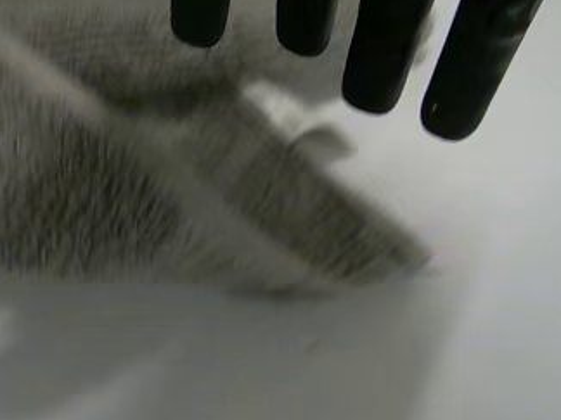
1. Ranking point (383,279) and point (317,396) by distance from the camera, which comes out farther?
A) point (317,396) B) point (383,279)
B
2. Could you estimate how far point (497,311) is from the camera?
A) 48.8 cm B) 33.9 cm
B
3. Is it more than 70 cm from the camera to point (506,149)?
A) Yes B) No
B
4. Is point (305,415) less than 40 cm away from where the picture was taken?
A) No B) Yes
B
